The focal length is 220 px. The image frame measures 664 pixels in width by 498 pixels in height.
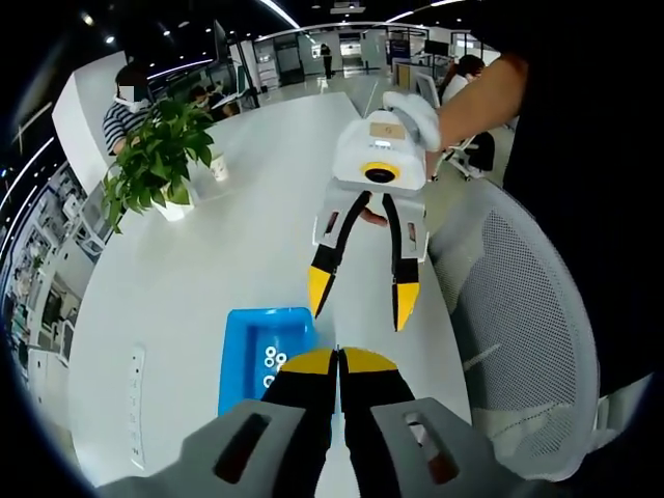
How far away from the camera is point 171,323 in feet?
1.057

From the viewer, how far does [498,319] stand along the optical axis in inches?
8.96

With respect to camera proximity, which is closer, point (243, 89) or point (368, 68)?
point (243, 89)

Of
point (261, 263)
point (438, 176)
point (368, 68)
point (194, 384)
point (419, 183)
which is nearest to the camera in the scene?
point (419, 183)

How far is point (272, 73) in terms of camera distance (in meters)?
4.372

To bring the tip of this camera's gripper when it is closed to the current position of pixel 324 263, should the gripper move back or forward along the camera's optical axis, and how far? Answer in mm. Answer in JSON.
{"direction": "forward", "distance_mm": 86}

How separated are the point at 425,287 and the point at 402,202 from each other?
7.17 inches

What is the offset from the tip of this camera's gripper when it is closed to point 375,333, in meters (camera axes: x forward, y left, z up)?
(0.173, -0.051, -0.060)

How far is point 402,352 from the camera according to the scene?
0.870ft

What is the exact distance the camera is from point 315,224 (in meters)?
0.208

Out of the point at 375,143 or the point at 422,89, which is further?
the point at 422,89

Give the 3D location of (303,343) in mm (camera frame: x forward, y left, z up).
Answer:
(288, 47, -135)

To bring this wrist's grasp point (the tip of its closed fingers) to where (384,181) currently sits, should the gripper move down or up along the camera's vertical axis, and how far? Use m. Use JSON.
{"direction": "up", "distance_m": 0.110}

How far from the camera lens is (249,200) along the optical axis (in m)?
0.521

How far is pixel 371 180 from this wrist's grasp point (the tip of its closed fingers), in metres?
0.123

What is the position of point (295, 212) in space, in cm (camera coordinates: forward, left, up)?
(46.7, 8.9, 8.1)

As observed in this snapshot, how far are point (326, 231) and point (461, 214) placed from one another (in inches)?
9.11

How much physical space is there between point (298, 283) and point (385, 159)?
0.266 metres

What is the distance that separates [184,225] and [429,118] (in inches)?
24.47

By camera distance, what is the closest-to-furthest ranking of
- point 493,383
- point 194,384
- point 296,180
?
1. point 493,383
2. point 194,384
3. point 296,180

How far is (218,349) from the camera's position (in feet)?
0.952

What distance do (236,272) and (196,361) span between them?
7.29 inches

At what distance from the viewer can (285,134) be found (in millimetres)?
796

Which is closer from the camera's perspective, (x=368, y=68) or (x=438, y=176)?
(x=438, y=176)

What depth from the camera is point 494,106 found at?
179 mm

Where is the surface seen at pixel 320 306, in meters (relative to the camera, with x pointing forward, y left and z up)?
(0.203, 0.015, -0.055)

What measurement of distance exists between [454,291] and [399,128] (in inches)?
11.07
